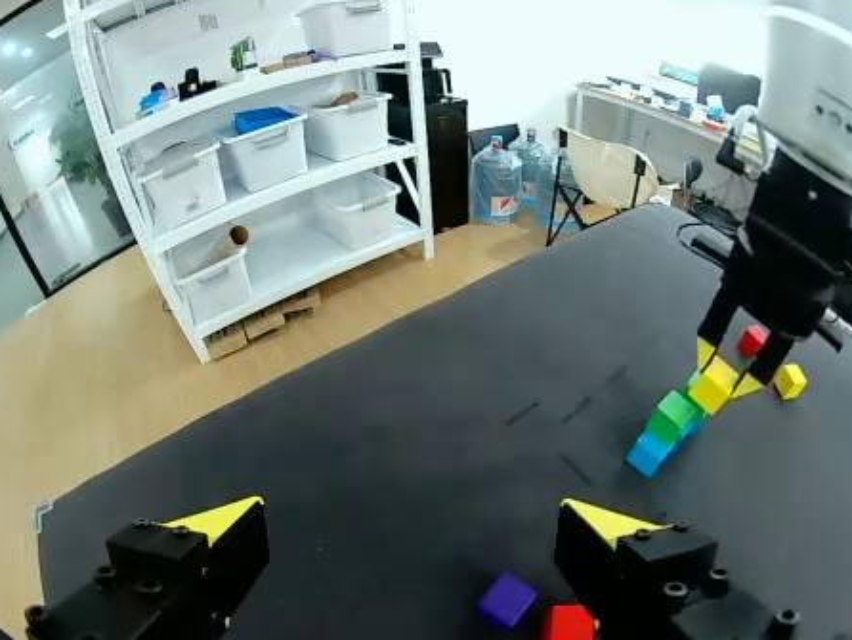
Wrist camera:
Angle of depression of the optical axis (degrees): 41°
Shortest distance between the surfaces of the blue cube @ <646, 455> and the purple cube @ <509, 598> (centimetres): 15 cm
